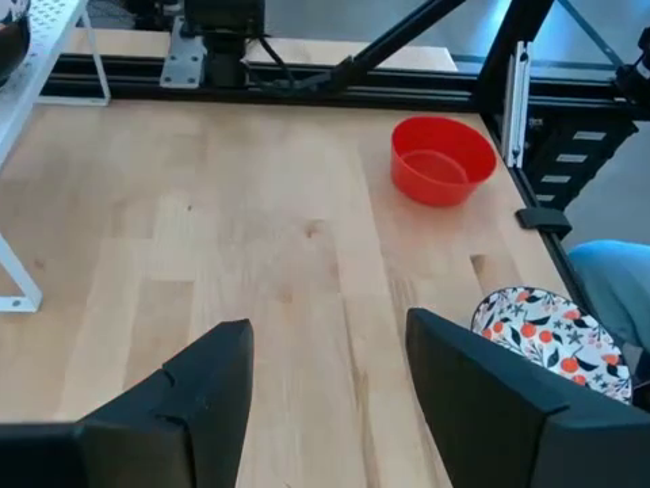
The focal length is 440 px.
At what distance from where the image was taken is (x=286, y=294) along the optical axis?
1.344 feet

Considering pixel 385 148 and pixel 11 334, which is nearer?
pixel 11 334

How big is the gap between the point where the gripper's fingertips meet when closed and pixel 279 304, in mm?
297

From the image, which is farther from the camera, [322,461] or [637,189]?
[637,189]

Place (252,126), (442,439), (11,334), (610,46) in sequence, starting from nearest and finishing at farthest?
(442,439) < (11,334) < (252,126) < (610,46)

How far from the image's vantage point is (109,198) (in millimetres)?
451

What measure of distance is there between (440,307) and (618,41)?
3.45 meters

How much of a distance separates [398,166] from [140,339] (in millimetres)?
319

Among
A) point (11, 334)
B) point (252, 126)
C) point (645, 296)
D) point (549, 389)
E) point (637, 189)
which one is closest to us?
point (549, 389)

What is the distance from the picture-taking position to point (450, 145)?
1.820 feet

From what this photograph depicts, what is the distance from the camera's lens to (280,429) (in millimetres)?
334

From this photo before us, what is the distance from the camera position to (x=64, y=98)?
1.779 ft

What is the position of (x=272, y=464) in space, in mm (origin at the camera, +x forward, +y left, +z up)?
(317, 39, -162)

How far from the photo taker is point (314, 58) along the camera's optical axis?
680 millimetres

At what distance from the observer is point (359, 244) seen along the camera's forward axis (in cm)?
46.1

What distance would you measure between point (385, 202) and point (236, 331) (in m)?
0.43

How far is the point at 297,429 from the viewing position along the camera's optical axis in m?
0.34

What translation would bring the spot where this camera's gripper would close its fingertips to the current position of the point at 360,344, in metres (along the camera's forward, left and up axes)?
(0.279, -0.031, -0.068)

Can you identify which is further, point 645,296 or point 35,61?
point 645,296

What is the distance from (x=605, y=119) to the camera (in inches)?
26.64

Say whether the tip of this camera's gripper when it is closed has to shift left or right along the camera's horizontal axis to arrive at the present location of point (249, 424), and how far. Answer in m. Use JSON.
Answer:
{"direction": "left", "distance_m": 0.058}

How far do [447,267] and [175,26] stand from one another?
530 mm

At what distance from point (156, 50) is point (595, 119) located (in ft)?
2.15

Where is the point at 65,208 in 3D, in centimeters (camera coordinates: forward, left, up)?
(43.5, 27.1, 3.8)

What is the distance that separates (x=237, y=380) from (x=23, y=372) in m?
0.34

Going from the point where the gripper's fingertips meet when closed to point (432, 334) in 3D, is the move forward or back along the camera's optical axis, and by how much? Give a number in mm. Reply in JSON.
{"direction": "back", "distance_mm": 18}

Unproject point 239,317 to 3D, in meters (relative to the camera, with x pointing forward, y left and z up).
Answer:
(0.388, 0.078, -0.066)
